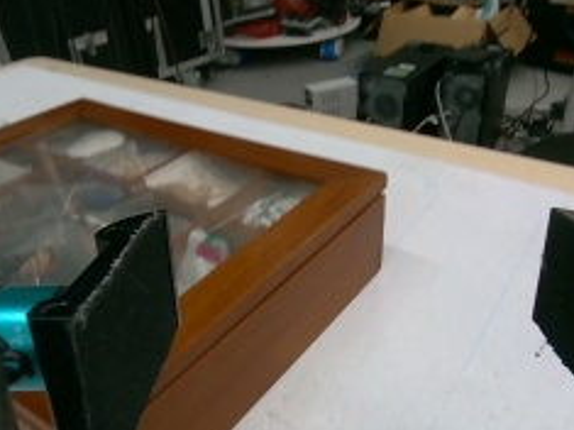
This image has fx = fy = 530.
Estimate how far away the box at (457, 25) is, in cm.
243.7
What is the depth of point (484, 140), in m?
1.85
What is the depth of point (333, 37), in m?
2.90
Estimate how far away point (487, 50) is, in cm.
182.1
